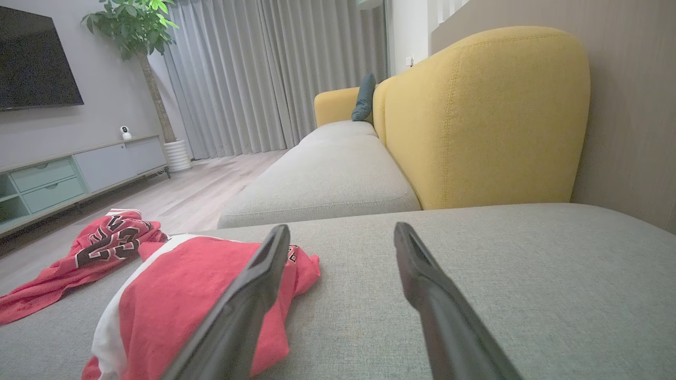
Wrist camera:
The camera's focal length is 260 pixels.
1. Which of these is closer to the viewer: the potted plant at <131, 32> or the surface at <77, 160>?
the surface at <77, 160>
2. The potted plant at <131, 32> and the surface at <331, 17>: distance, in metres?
2.27 metres
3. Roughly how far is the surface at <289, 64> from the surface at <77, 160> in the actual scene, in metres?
2.61 metres
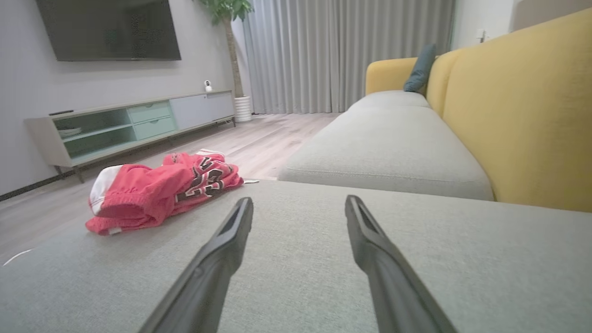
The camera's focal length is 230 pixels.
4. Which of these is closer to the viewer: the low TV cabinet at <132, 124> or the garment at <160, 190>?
the garment
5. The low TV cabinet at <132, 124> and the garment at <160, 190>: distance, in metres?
2.18 metres
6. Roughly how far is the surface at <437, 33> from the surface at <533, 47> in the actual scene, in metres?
3.25 metres
